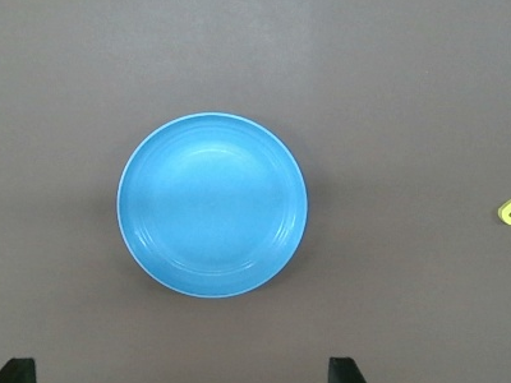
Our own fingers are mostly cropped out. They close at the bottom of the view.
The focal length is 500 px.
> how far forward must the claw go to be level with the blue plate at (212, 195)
Approx. 37.3 cm.
